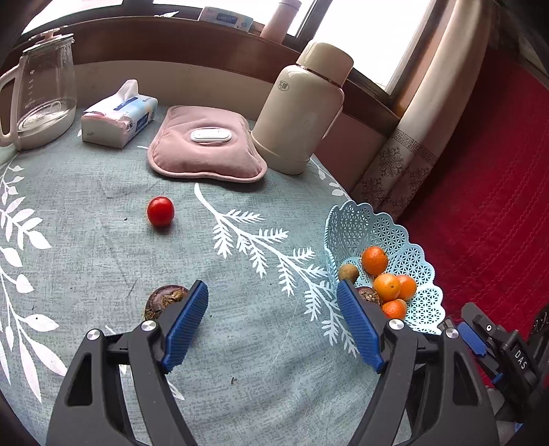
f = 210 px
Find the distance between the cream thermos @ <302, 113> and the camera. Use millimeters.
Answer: Its depth is about 300 millimeters.
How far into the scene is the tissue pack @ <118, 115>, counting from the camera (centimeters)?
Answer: Somewhere near 21.4 centimeters.
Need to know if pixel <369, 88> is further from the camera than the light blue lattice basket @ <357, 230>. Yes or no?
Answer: Yes.
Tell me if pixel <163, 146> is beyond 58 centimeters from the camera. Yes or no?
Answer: No.
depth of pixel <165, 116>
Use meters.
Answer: It's 0.347 meters away.
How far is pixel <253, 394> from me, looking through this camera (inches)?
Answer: Roughly 4.9 inches from the viewpoint.
